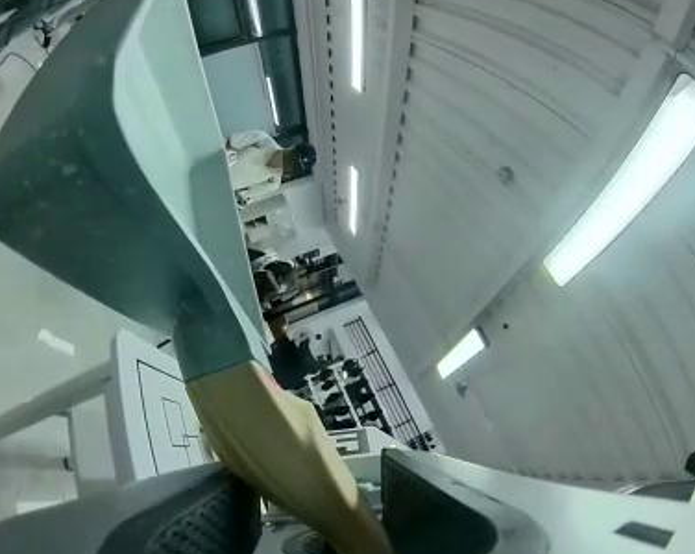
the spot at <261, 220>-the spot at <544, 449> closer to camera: the spot at <544, 449>
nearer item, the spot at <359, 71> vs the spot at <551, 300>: the spot at <551, 300>
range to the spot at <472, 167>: 2.37 m
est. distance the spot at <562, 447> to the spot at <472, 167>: 2.71 m
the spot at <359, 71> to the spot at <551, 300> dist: 3.00 m
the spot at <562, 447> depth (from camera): 1.99 m
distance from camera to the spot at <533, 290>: 2.11 m
